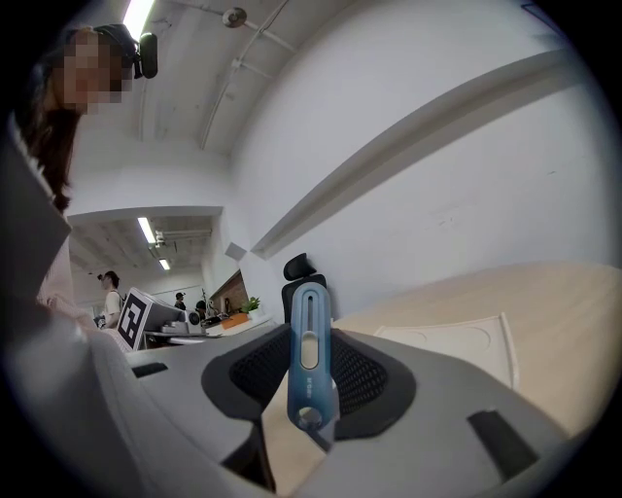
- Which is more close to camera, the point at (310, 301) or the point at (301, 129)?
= point at (310, 301)
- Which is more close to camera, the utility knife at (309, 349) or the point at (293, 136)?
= utility knife at (309, 349)
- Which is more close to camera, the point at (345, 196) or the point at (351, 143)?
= point at (351, 143)
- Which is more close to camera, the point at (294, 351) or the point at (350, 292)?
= point at (294, 351)
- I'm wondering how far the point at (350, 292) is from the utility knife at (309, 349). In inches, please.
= 36.5
